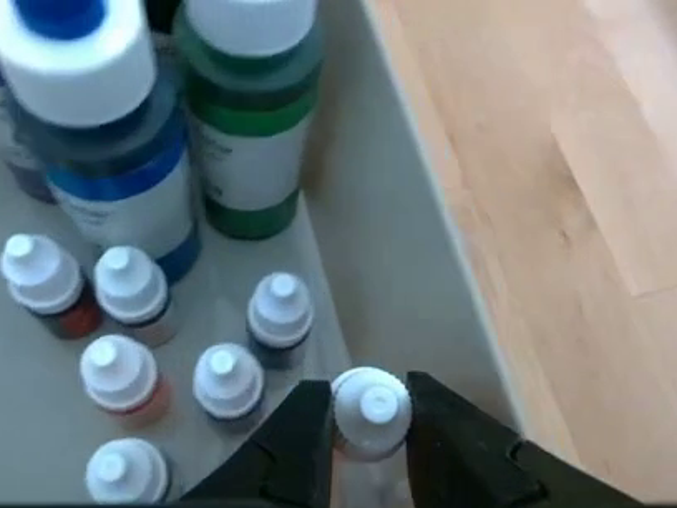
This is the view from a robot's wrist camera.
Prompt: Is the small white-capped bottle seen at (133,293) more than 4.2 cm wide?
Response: no

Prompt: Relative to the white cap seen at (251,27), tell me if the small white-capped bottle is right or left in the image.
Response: left

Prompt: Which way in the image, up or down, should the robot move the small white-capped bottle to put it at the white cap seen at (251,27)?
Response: up

